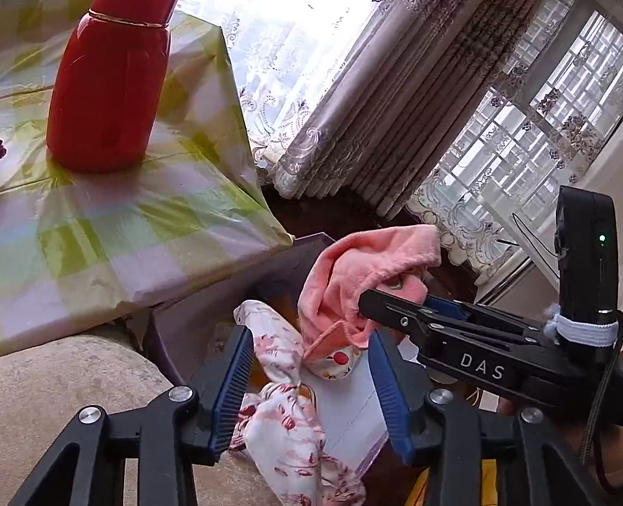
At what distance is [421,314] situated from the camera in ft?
0.52

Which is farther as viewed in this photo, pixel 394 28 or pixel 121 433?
pixel 394 28

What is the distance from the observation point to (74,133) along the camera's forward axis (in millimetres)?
241

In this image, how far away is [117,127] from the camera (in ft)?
0.86

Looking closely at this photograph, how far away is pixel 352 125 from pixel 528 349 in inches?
53.48

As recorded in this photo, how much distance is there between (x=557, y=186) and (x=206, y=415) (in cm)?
205.7

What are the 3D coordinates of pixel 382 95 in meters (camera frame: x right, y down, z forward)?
(0.303, -0.670, 1.218)

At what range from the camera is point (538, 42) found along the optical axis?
117.3 centimetres

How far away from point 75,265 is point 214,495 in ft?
0.67

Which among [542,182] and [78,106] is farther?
[542,182]

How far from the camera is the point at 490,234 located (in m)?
1.75

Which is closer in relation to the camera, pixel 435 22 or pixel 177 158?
pixel 177 158

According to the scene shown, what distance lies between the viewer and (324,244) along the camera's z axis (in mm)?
486

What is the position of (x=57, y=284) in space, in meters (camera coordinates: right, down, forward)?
(-0.200, 0.025, 0.191)

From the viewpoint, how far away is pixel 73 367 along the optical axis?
0.469 feet

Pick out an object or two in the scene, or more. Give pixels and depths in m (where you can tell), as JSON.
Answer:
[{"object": "purple-rimmed box", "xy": [206, 313], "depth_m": 0.372}, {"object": "pink-flowered white cloth", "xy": [286, 417]}, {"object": "beige cushion", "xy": [30, 411]}]

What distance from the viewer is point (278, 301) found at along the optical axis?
0.42m

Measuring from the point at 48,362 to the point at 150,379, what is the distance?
71 millimetres
